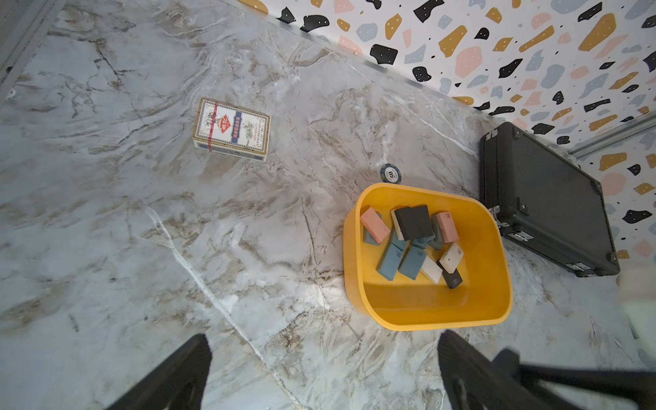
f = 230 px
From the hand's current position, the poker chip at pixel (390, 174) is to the right.
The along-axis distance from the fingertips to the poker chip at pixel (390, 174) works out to 311 millimetres.
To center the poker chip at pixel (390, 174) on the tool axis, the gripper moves 112 millimetres right and 33 millimetres down.
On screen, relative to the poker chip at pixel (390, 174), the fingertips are lower.
